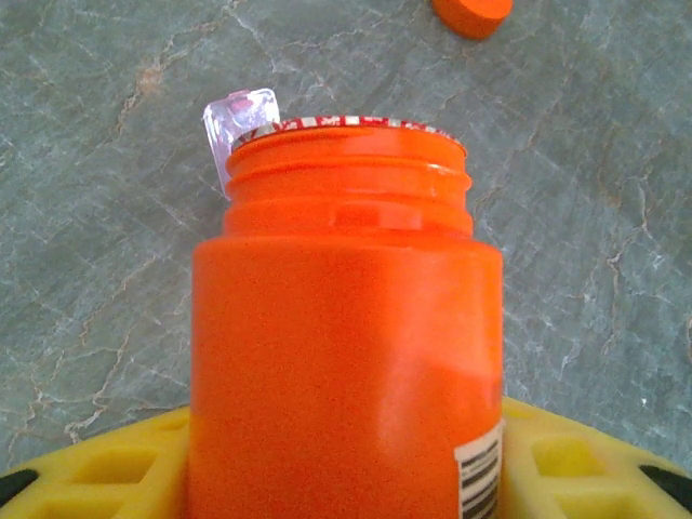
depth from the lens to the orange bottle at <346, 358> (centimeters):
5.4
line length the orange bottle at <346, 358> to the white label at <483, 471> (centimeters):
2.6
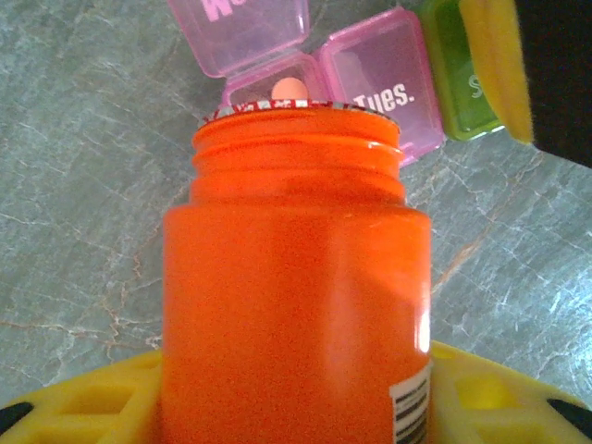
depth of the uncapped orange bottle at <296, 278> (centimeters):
5.4
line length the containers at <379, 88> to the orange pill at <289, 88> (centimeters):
2.5
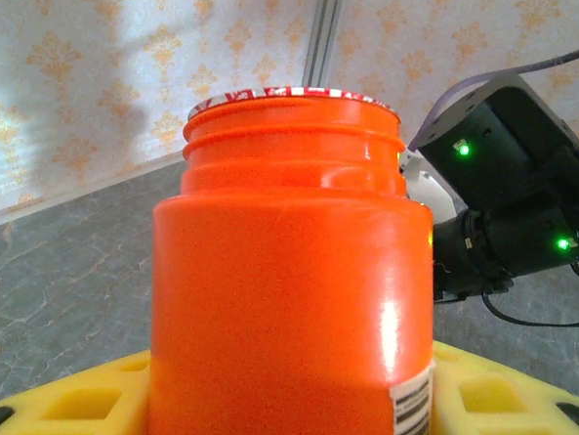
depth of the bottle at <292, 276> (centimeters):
5.3
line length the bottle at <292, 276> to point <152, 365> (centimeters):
3.1
